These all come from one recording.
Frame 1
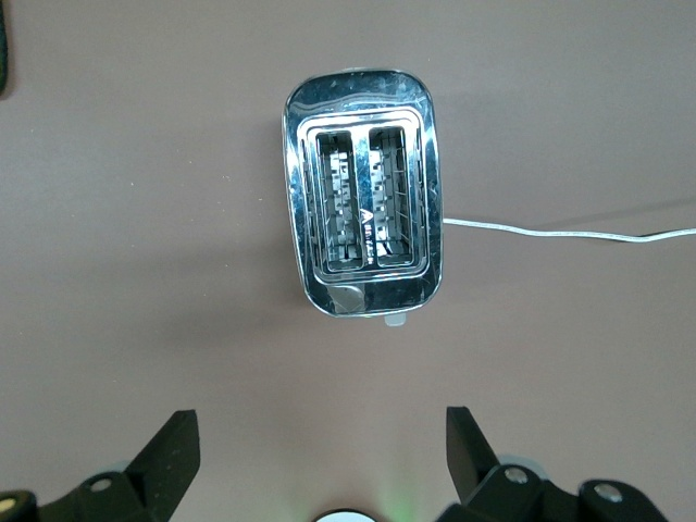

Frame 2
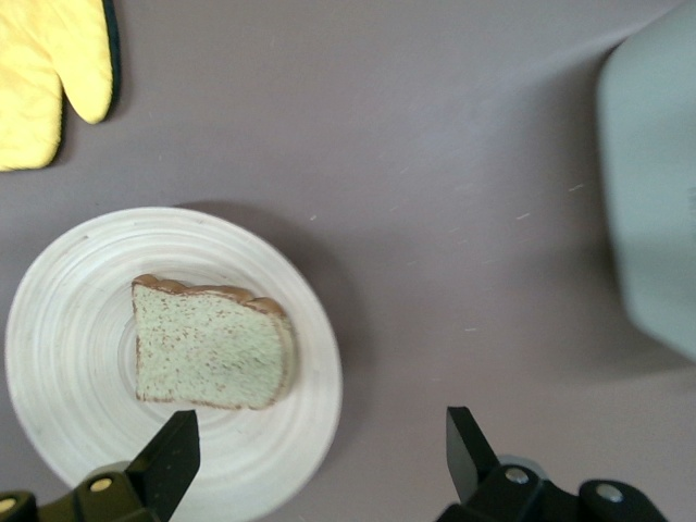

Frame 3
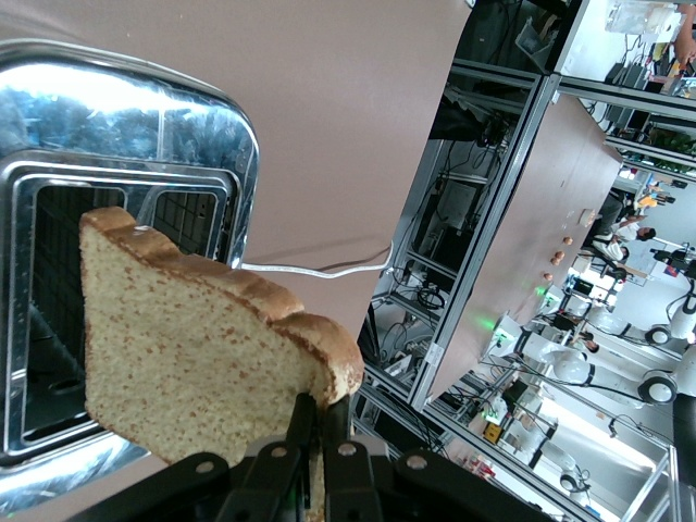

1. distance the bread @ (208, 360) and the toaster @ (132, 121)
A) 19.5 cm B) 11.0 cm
B
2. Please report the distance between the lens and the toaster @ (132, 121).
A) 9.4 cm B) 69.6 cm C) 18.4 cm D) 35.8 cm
C
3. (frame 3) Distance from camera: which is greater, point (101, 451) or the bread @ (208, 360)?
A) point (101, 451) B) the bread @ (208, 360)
A
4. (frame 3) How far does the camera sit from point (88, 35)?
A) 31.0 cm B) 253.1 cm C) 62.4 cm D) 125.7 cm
A
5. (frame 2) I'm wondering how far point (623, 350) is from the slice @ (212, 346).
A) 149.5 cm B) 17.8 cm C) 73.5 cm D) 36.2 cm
D
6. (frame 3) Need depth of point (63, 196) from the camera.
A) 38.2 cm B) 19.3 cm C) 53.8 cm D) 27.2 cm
B
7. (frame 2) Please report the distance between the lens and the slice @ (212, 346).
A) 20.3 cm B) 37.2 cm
B
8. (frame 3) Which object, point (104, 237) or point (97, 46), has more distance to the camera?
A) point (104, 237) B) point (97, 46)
B
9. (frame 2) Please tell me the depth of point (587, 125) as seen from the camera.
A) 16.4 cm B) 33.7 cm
B
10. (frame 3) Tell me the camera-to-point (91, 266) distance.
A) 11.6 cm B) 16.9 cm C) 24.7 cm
B
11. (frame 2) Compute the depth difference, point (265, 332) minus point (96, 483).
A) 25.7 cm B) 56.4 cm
A
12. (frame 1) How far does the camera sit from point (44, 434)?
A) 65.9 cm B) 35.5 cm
A
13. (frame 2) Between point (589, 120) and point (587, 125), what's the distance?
0.4 cm.
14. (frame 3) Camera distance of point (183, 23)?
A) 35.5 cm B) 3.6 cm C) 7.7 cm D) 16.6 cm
A
